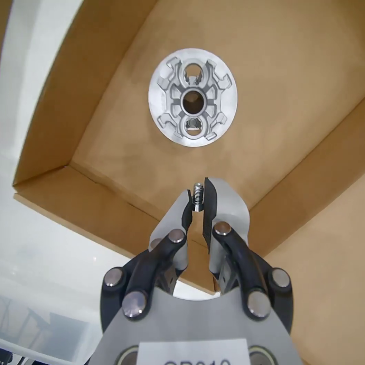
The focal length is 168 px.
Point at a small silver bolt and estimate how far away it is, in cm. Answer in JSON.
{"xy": [197, 197], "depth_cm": 12.0}
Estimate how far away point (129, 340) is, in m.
0.049
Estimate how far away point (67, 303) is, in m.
0.286
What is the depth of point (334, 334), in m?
0.163
